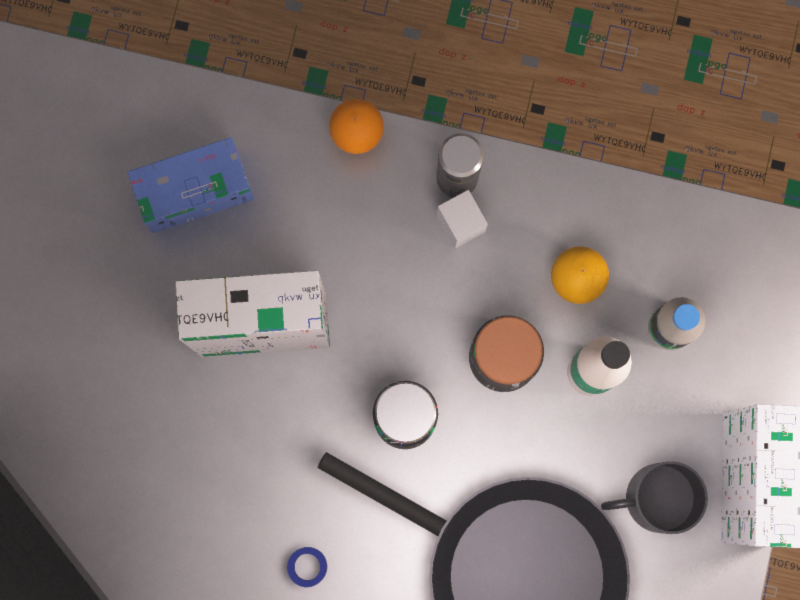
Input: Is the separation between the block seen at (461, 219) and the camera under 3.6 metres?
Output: yes
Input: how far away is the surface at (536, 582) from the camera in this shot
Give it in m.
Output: 1.92
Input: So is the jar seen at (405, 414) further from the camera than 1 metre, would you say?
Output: yes
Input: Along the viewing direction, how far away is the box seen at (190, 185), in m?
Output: 1.92
